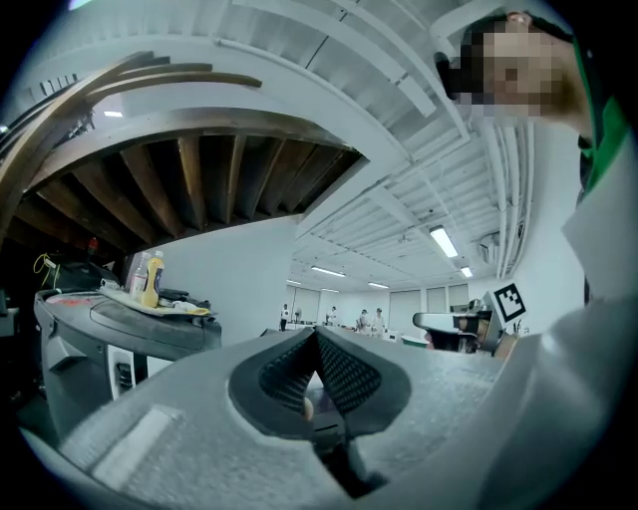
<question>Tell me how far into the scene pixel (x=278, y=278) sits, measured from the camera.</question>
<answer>about 1.884 m</answer>
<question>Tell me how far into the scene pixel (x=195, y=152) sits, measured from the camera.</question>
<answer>about 0.621 m</answer>
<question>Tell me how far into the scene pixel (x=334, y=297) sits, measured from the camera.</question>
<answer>about 5.481 m</answer>
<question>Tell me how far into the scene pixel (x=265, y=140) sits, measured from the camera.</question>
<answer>about 0.775 m</answer>
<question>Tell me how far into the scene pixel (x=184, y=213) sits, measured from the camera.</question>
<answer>about 1.066 m</answer>
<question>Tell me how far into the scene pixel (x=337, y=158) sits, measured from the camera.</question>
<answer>about 1.168 m</answer>
